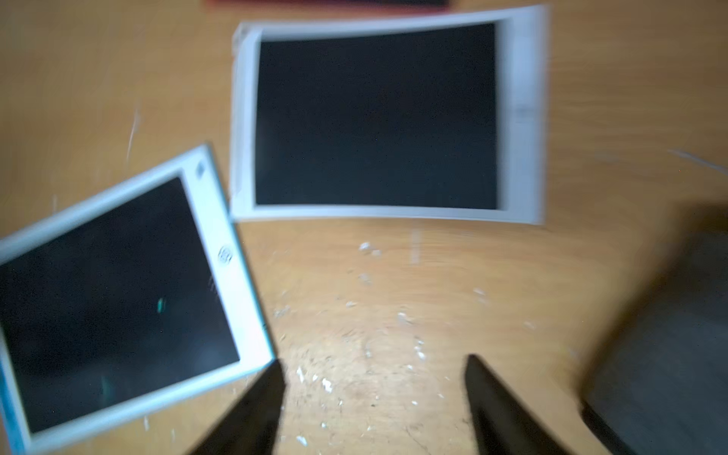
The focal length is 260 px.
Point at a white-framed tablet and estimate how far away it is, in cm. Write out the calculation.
Location: (374, 118)
Opposite edges: (231, 111), (545, 115)
Size in pixels = √((545 - 231)² + (115 - 111)²) = 314 px
Real size ≈ 26.3 cm
Distance from the camera = focal length · real size / size in pixels = 260 · 26.3 / 314 = 21.8 cm
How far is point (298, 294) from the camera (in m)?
0.219
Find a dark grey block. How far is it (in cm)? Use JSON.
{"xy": [662, 347], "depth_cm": 16.1}
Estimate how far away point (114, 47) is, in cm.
24.8
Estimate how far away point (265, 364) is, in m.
0.219
